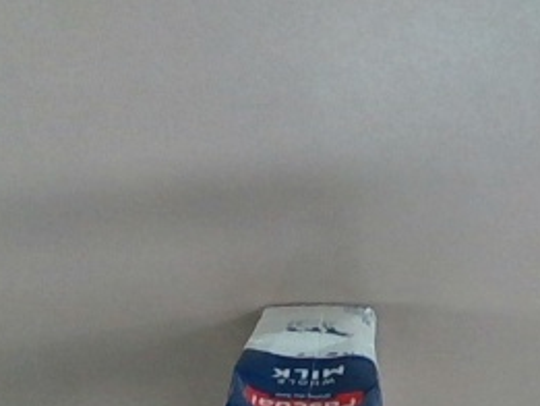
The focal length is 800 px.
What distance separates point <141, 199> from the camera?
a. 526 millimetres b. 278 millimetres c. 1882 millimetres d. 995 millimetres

a. 526 millimetres

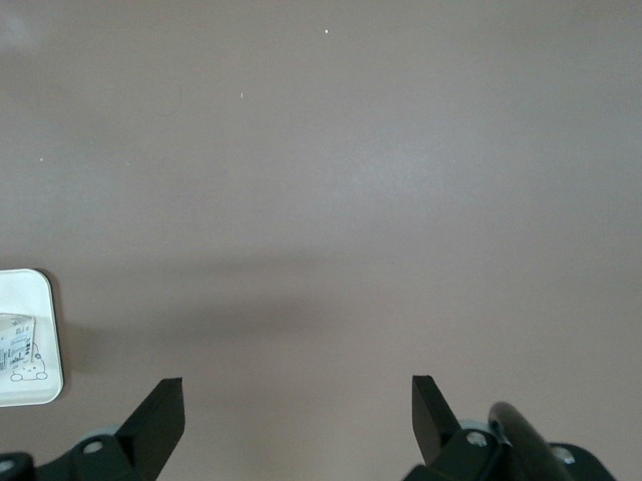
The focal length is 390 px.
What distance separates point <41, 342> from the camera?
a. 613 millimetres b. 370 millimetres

a. 613 millimetres

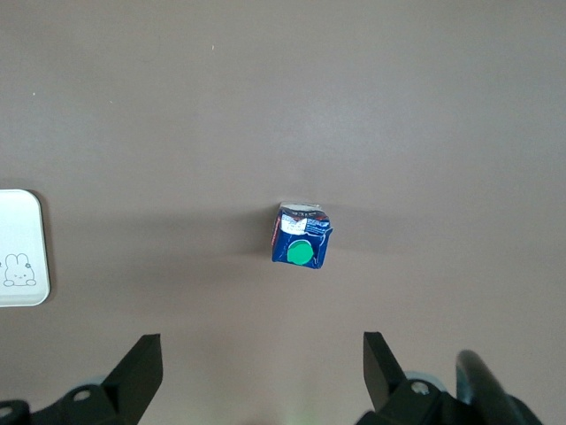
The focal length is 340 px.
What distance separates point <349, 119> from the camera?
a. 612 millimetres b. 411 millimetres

a. 612 millimetres

